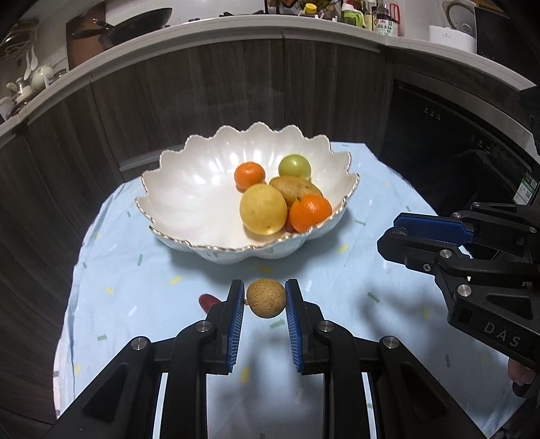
Prompt: Which is closest to the camera between the point at (x=363, y=224) and the point at (x=152, y=225)? Answer in a sentence.
Response: Comparing how far the point at (x=363, y=224) and the point at (x=152, y=225) are from the camera, the nearer is the point at (x=152, y=225).

Prompt: How far back from the lens is the point at (x=421, y=307)? Answer in a sentence.
Response: The point at (x=421, y=307) appears at a camera distance of 17.6 cm.

Prompt: Depth estimate for the point at (x=395, y=244), please. Answer in a sentence.
Response: The point at (x=395, y=244) is at a depth of 11.5 cm.

